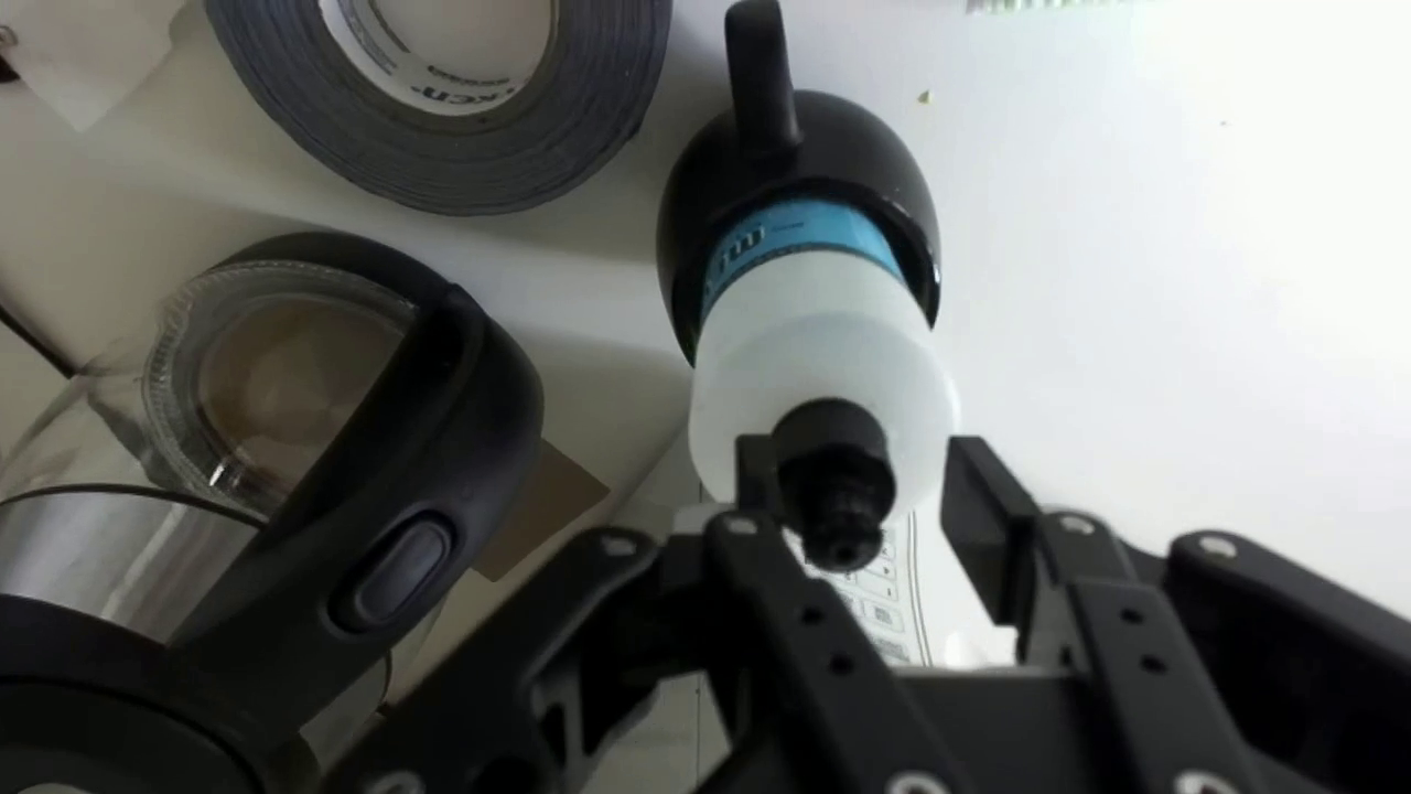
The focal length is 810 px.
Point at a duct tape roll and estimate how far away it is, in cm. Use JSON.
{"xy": [463, 141], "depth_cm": 29.4}
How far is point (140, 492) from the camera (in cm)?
23.4
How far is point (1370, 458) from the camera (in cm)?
44.1
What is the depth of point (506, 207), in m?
0.307
